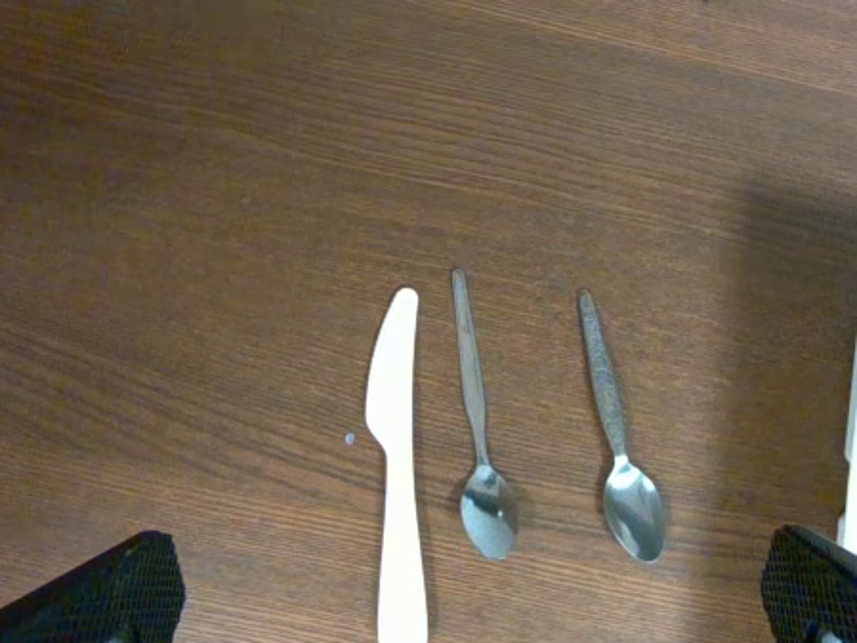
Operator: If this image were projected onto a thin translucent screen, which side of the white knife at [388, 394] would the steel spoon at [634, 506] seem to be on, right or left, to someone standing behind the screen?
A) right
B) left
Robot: B
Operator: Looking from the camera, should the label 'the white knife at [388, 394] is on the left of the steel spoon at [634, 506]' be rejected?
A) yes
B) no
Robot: B
